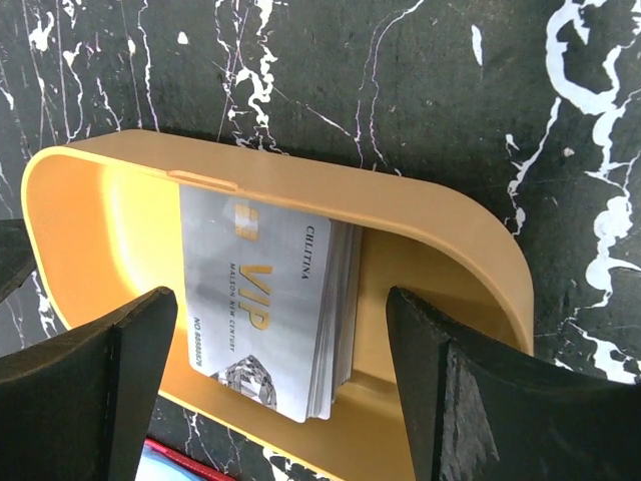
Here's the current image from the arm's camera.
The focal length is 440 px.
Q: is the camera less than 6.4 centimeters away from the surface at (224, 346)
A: No
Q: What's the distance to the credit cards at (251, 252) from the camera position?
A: Approximately 13.5 centimeters
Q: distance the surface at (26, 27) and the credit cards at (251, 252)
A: Approximately 15.8 centimeters
